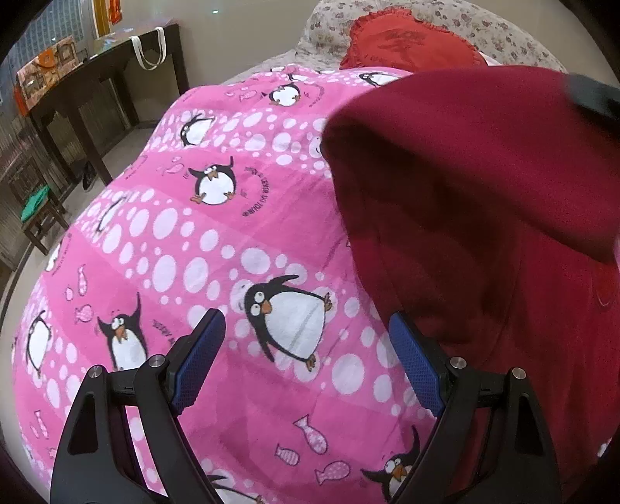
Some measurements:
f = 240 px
[request] distance from camera to pixel (243, 360)?
[1] 12.3 cm [2] 6.1 cm [3] 8.7 cm
[reply] 1
[request] Say which is nearer to the lens: pixel (350, 344) or pixel (438, 299).
[1] pixel (438, 299) [2] pixel (350, 344)
[reply] 1
[request] From the camera's point of view, is pixel (167, 180) more than 30 cm away?
[1] Yes [2] No
[reply] 2
[request] From the camera, how far is pixel (253, 354)?
[1] 7.8 cm [2] 12.5 cm
[reply] 2
